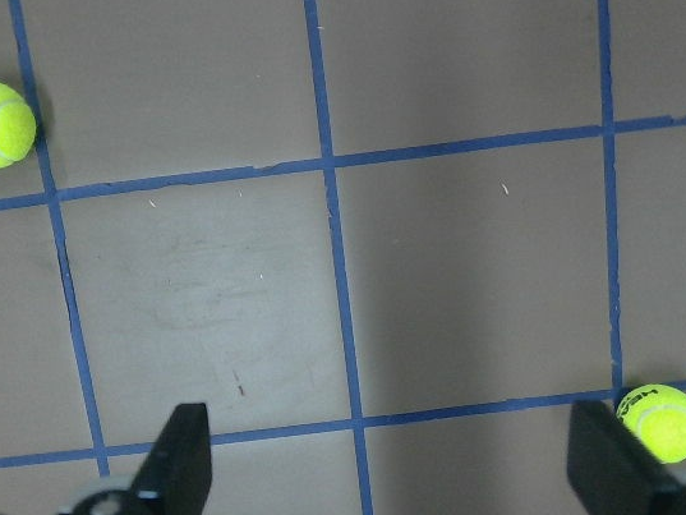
[request] Give me the range from the camera to point (422,506). A rough figure will do.
[reply] 56 centimetres.
[request] Give me the range from the camera to point (123,499). A rough figure will do.
[reply] 10 centimetres.
[request] Give me the range from the camera to point (271,7). A rough figure will do.
[reply] 49 centimetres.
[request] Give me the range from the camera to point (261,221). A rough figure will do.
[reply] 52 centimetres.
[request] Give me the range from the camera to point (535,355). A rough figure will do.
[reply] 54 centimetres.
[request] Give me the range from the camera to point (279,441). A rough figure will do.
[reply] 55 centimetres.
[request] Say the depth of point (463,504). A rough figure will do.
[reply] 56 centimetres.
[request] Judging from the image, how far is point (279,441) from point (123,499)? A rough figure will do.
[reply] 47 centimetres.
